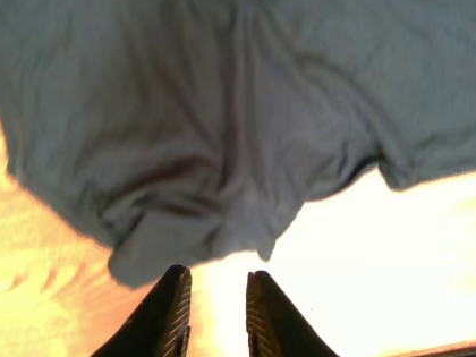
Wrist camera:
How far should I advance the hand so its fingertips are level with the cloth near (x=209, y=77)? 19.1cm.
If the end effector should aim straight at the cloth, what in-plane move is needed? Left by 0.9cm, up by 0.5cm.
